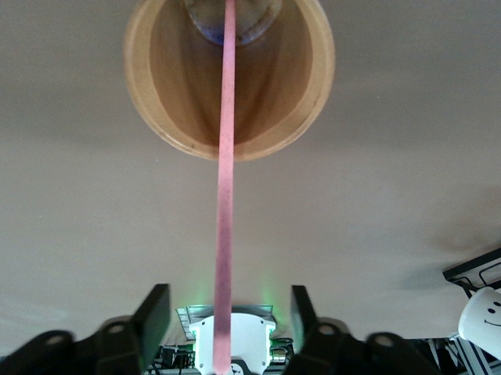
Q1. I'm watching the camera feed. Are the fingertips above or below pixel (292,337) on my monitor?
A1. above

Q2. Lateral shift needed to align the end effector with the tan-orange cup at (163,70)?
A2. left 3.0 cm

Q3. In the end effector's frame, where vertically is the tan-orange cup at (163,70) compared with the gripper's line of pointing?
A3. up 11.6 cm

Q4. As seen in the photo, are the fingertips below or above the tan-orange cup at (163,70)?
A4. below

